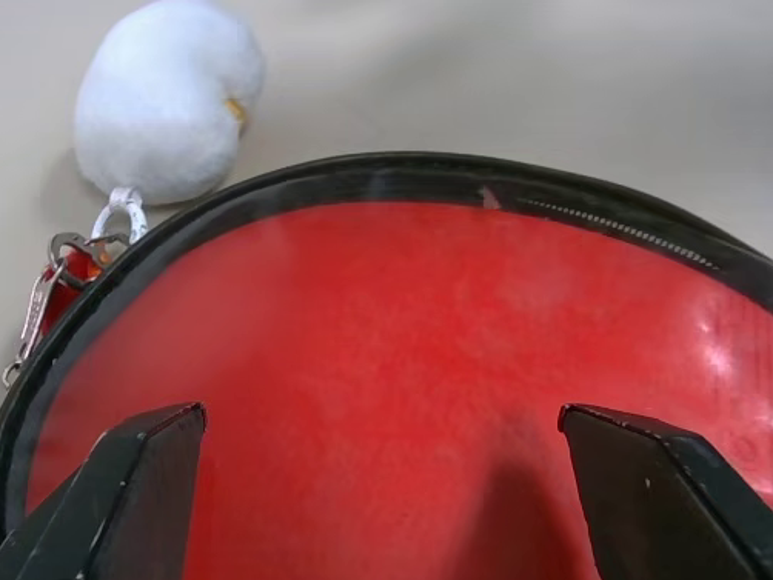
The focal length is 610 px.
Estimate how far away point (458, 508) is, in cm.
10.5
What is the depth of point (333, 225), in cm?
14.8
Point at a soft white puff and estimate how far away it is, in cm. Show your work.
Pixel: (173, 80)
Edges: (88, 71), (241, 128)
Size in the image = √((241 - 88)² + (128 - 71)²) = 163 px
Physical size ≈ 4.4 cm
Distance = focal length × physical size / size in the image = 610 × 4.4 / 163 = 16.5 cm
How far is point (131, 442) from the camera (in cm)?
7.5
